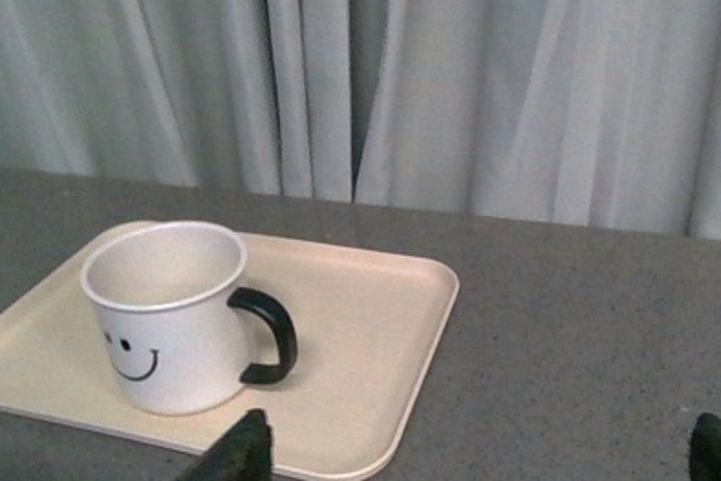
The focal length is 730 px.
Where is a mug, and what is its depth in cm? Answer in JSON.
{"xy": [174, 317], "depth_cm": 39.0}
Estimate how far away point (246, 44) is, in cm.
61.3
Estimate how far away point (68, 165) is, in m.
0.738
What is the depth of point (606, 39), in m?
0.536
